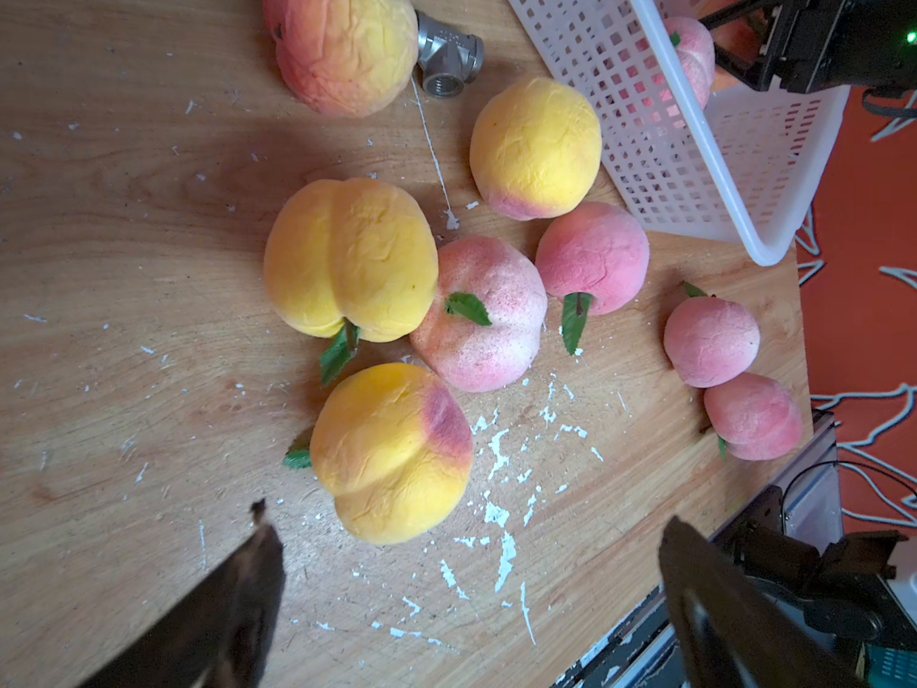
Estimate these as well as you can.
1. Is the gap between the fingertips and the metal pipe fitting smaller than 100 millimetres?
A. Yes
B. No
B.
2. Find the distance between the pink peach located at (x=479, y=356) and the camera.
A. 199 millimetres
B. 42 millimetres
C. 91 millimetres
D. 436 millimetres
A.
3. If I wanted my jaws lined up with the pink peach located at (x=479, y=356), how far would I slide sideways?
10 millimetres to the right.
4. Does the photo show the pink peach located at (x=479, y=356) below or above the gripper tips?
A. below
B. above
B.
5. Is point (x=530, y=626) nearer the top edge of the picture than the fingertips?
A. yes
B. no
B.
